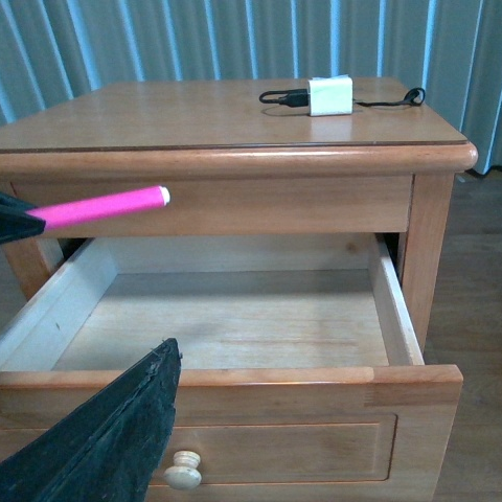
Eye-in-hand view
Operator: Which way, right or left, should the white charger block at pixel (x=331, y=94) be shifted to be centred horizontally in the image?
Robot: left
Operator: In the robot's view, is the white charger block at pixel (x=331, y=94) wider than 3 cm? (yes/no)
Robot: yes
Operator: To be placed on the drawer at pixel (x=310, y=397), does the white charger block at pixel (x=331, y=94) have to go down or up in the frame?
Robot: down
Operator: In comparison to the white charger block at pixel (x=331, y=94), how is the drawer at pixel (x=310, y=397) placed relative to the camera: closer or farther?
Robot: closer
